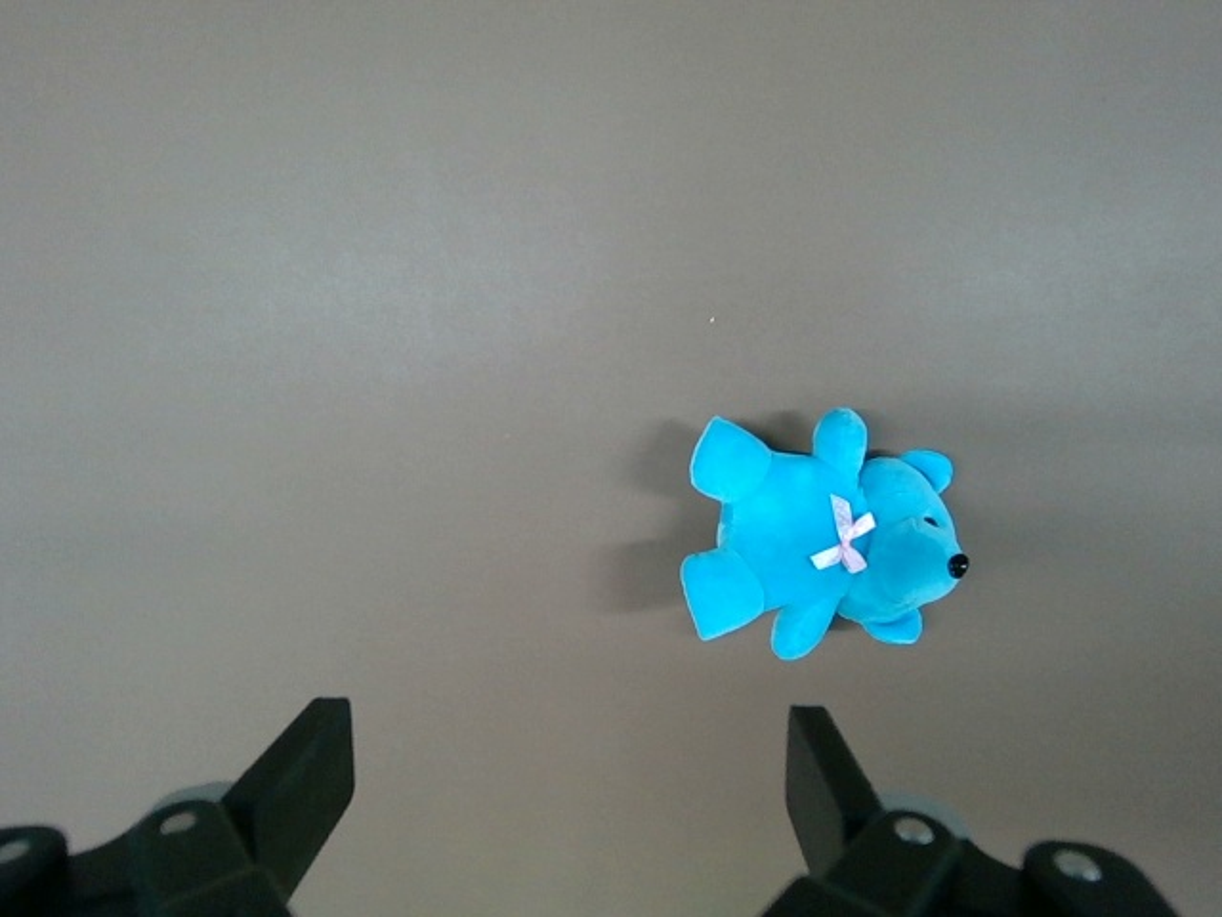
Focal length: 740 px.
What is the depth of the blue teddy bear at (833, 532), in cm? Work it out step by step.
Actual span ≈ 16.0 cm
Opposite edges: (716, 541), (954, 523)
Span in the image = √((954 - 716)² + (541 - 523)²) = 239 px
Distance = focal length × actual span / span in the image = 740 × 16.0 / 239 = 49.5 cm
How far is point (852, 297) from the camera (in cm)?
51.9
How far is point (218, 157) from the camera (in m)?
0.52
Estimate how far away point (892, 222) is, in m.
0.51
